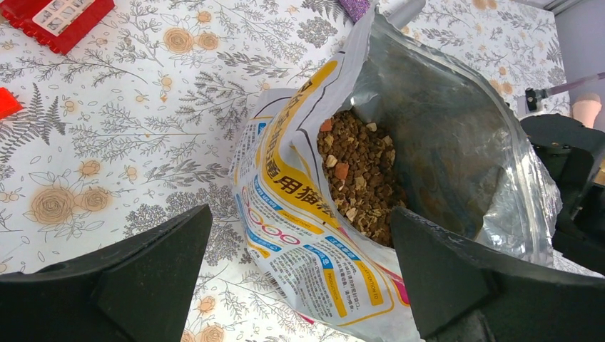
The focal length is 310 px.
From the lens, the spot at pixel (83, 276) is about 6.5 cm away.
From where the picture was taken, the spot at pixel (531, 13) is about 73.0 cm away.
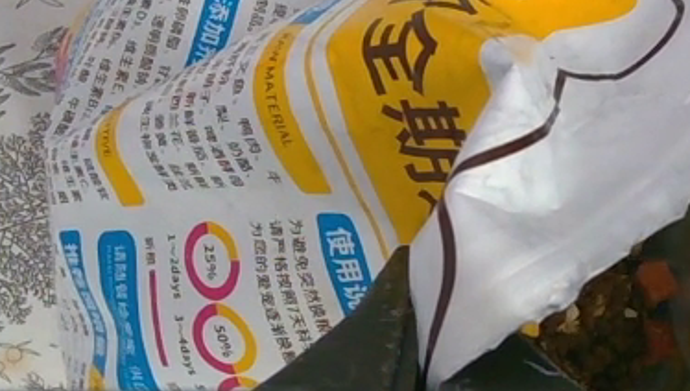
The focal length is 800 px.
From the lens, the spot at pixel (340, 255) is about 16.6 cm away.
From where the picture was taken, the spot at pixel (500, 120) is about 11.4 cm away.
